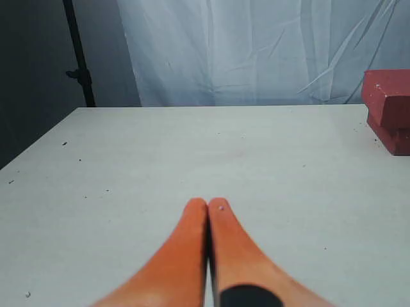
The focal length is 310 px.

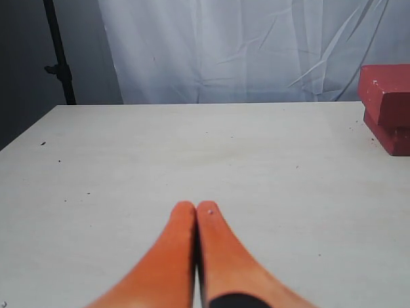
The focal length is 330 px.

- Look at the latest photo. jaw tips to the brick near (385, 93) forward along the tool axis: 13 inches
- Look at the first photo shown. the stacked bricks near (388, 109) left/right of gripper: Right
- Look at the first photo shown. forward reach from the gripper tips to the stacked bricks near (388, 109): 14 inches
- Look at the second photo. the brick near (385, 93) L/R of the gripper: Right
